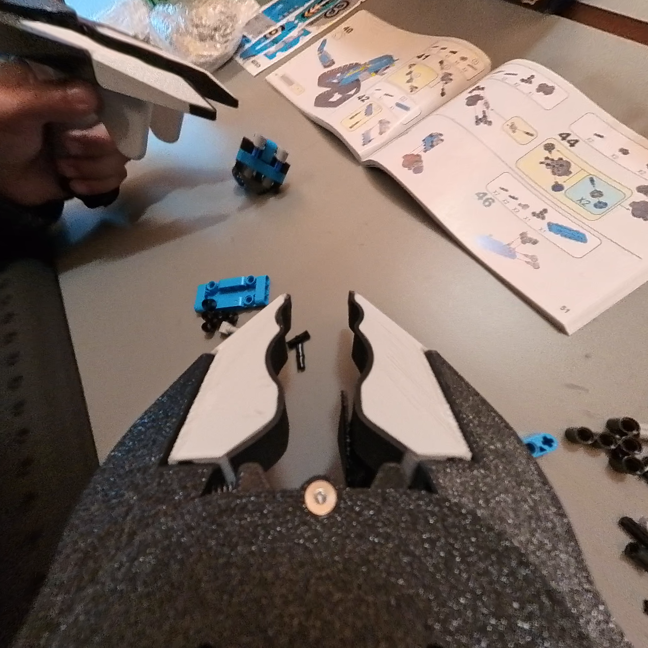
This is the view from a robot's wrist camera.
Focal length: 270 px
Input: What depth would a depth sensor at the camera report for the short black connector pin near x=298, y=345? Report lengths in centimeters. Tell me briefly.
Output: I'd estimate 17.4 cm.
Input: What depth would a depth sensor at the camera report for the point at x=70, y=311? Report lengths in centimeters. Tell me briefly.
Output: I'd estimate 24.2 cm.
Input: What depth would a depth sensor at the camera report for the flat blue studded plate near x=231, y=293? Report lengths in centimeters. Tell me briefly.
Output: I'd estimate 20.4 cm.
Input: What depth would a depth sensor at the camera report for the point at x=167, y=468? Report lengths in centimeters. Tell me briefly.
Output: I'd estimate 6.0 cm.
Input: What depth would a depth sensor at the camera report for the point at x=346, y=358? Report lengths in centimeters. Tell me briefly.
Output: I'd estimate 16.8 cm.
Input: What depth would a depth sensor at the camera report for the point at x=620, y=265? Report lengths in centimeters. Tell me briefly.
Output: I'd estimate 14.7 cm.
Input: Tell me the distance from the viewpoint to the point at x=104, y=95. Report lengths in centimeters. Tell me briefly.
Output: The point at x=104, y=95 sits about 17.6 cm away.
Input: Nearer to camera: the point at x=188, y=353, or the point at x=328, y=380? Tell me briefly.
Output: The point at x=328, y=380 is nearer the lens.
